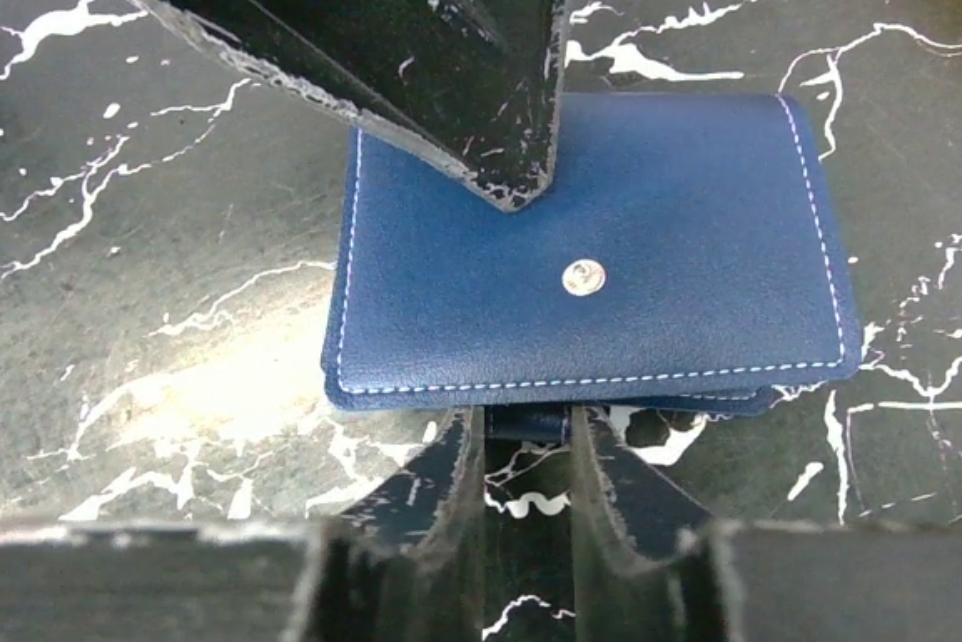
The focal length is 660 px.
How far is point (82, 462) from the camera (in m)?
0.153
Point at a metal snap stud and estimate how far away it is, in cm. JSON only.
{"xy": [585, 278], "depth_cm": 13.3}
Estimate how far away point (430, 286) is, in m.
0.133
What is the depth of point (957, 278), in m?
0.158
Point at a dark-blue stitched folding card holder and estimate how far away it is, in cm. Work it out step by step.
Location: (677, 278)
Edge pixels: (340, 250), (841, 254)
Span in the image = sqrt((841 - 340)^2 + (254 - 250)^2) = 501 px
Actual span ≈ 10.2 cm
Depth = focal length * actual span / span in the image = 660 * 10.2 / 501 = 13.4 cm
